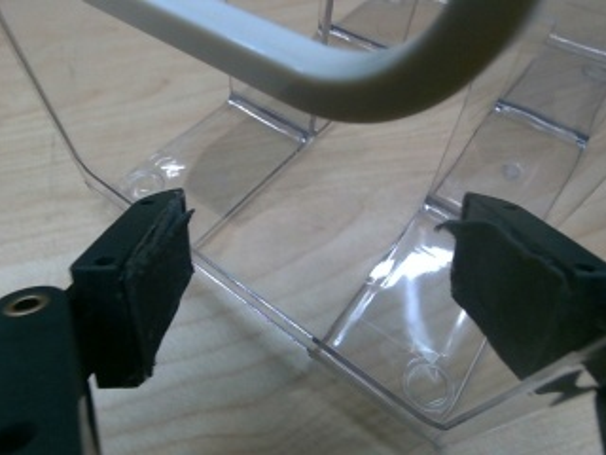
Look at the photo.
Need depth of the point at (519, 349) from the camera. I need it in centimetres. 8.2
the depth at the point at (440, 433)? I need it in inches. 4.5
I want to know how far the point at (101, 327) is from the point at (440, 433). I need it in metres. 0.095
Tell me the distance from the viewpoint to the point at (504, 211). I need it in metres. 0.091
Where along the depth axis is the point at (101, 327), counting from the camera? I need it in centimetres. 7.1
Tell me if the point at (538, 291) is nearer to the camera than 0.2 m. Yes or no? yes
